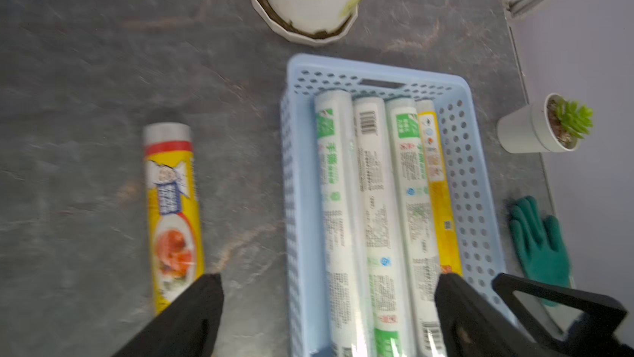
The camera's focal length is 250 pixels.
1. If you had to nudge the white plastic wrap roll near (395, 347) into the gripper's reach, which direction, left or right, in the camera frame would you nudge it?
Left.
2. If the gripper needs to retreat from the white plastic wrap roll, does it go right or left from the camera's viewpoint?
Left.
